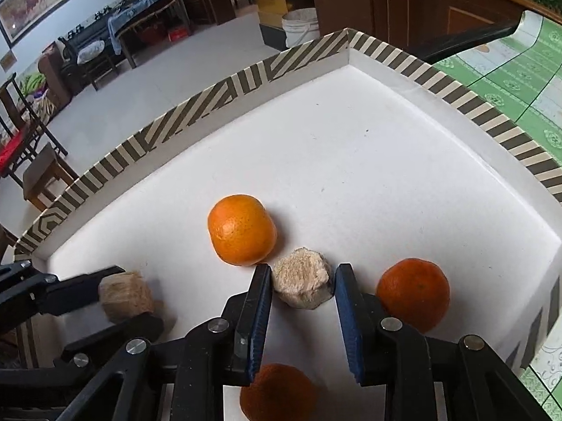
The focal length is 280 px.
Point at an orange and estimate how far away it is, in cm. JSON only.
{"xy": [243, 232], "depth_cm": 11.8}
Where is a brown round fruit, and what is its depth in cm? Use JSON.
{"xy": [280, 400], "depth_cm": 8.3}
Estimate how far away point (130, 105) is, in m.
2.021
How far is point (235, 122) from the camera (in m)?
0.195
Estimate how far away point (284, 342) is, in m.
0.115
